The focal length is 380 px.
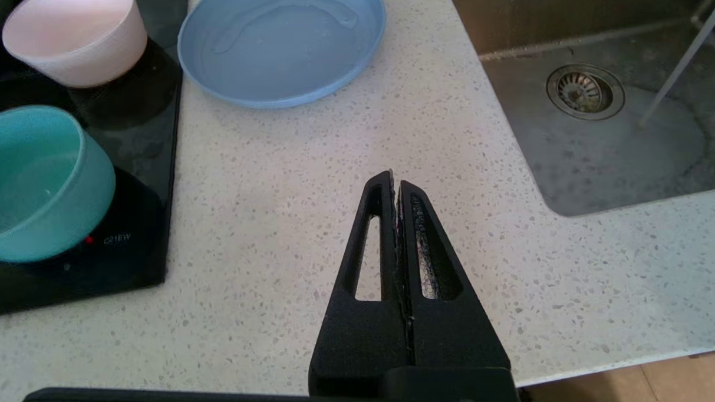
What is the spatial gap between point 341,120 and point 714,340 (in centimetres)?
30.8

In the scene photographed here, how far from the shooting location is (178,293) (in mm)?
284

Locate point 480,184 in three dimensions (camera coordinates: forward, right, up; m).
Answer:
(0.304, 0.098, 0.013)

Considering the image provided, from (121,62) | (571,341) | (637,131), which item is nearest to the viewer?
(571,341)

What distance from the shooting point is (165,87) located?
1.240ft

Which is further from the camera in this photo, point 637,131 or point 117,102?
point 637,131

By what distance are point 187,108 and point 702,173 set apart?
66.4 cm

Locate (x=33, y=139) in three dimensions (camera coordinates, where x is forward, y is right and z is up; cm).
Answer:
(31.5, -27.0, 5.2)

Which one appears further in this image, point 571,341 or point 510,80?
point 510,80

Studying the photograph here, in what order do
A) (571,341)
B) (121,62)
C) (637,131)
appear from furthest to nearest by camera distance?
(637,131) > (121,62) > (571,341)

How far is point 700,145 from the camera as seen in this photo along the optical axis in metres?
0.548

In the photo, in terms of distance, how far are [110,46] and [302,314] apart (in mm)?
299

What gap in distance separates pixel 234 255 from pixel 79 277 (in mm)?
123

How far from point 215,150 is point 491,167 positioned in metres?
0.239

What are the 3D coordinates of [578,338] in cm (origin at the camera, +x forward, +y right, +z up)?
(24.8, 14.4, -9.0)

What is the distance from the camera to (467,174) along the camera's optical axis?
0.310 m

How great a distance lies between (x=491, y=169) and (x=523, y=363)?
146 mm

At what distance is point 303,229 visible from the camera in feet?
0.982

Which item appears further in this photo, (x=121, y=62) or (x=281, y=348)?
(x=121, y=62)

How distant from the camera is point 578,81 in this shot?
0.618 metres

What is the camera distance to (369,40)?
0.377 m

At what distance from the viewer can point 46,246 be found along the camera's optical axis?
27.3cm

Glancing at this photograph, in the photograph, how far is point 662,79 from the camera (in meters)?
0.606
